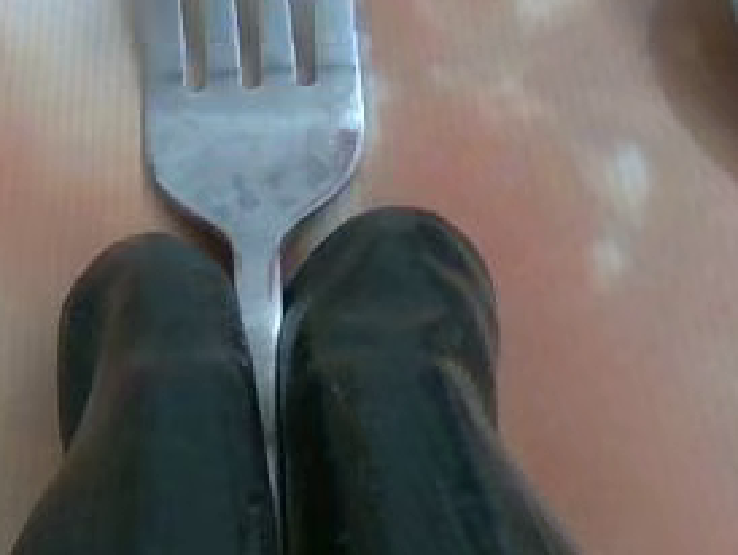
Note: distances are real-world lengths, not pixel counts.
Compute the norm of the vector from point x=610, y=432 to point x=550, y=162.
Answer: 3.0cm
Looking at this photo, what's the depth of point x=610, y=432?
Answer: 10.5cm
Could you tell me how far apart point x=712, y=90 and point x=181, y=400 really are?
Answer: 7.5cm
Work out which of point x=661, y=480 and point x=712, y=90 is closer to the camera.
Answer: point x=661, y=480
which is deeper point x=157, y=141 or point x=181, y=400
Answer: point x=157, y=141
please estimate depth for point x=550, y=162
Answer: 11.8cm
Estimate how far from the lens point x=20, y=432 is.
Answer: 10.2cm
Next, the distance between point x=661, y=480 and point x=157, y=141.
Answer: 6.0cm
